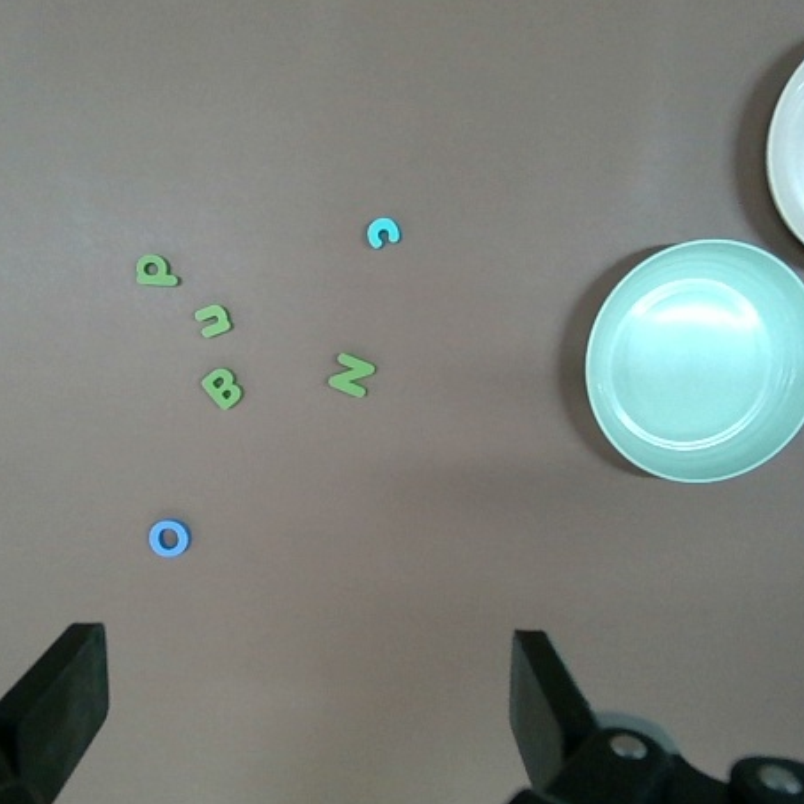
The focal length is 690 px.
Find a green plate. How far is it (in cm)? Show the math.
Position in the image: (705, 361)
Endpoints: (617, 449), (793, 273)
Size in pixels = √((793 − 617)² + (449 − 273)²) = 249 px
True size ≈ 19.6 cm
Depth = focal length × true size ÷ size in pixels = 690 × 19.6 ÷ 249 = 54.3 cm
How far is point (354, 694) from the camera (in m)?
0.607
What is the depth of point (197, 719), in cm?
60.8
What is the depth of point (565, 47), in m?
0.540
